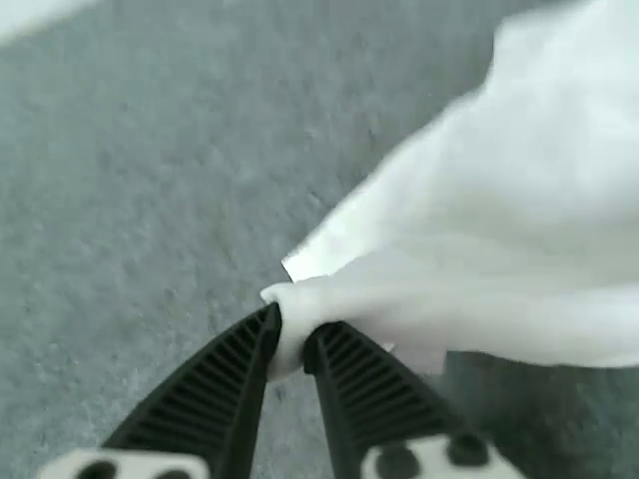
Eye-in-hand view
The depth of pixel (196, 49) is 39 cm.
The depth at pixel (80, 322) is 33 cm.
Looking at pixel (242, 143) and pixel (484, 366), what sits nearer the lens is pixel (484, 366).
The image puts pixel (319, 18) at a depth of 37 cm.
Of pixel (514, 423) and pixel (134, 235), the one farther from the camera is pixel (134, 235).
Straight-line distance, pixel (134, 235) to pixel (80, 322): 7 cm.
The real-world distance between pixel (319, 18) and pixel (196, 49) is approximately 11 cm.
